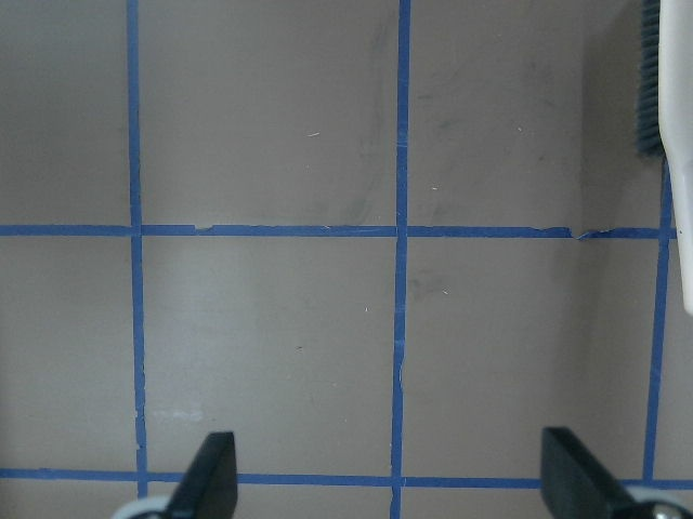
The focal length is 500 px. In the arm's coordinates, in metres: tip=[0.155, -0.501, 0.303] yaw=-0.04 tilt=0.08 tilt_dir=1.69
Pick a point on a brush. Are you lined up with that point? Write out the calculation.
Brush: pixel (678, 215)
Going straight down, the gripper lands at: (369, 316)
Offset right in the picture ≈ 0.241 m
Offset up in the picture ≈ 0.084 m
Picture right, in the arm's axes = (cos(yaw), sin(yaw)) = (cos(-0.04), sin(-0.04)) = (0.999, -0.040)
Picture up, in the arm's axes = (-sin(yaw), cos(yaw)) = (0.040, 0.999)
Move = offset right × picture right + offset up × picture up = 0.241 × (0.999, -0.040) + 0.084 × (0.040, 0.999) = (0.244, 0.074) m
Target = tip + move = (0.155, -0.501) + (0.244, 0.074) = (0.399, -0.427) m
Length of the move = √(0.244² + 0.074²) = 0.255 m
Lined up (within 0.02 m)? 0.255 ≥ 0.02, so no
